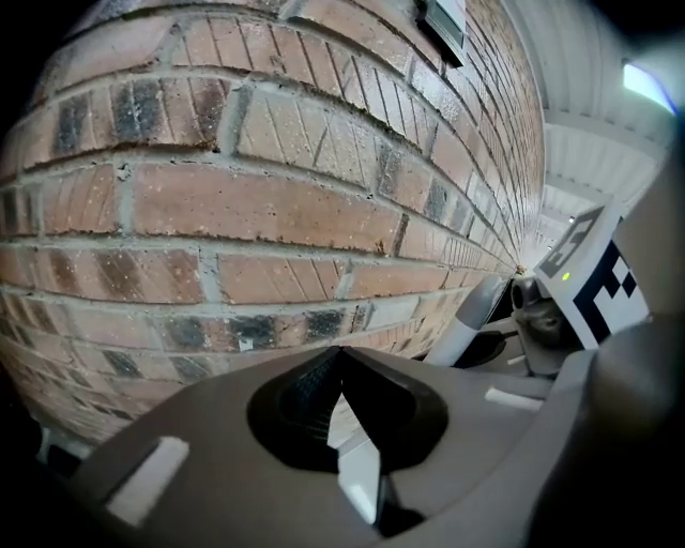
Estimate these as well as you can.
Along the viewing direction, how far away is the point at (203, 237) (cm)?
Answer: 9.2
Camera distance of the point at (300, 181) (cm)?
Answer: 10.8
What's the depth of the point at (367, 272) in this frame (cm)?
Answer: 18.2
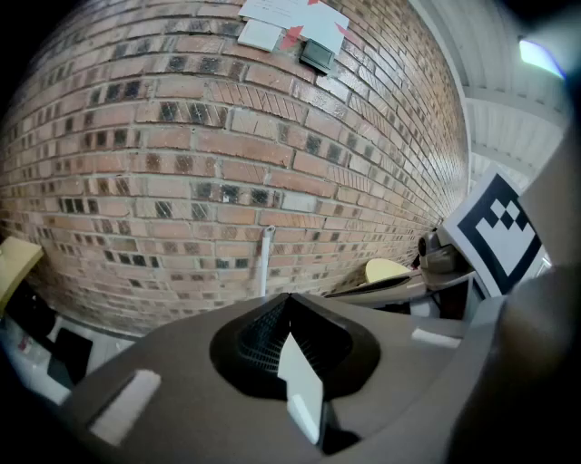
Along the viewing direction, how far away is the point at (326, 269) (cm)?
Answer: 67.4
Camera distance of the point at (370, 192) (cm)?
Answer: 53.0
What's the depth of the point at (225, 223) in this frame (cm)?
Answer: 36.8
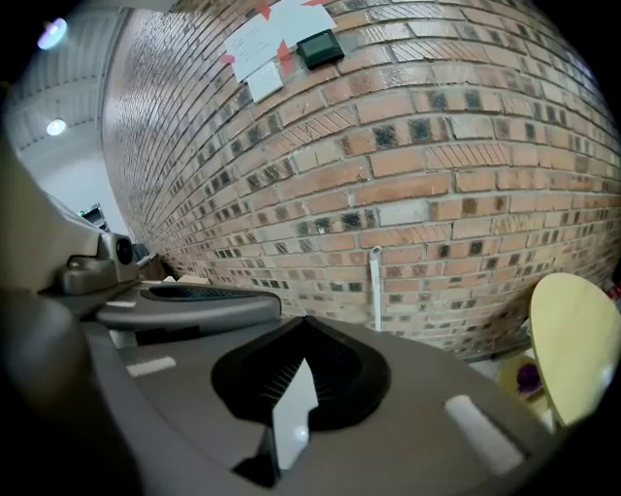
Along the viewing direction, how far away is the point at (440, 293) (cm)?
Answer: 37.1
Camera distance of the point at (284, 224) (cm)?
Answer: 45.7
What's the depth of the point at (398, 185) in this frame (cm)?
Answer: 28.8
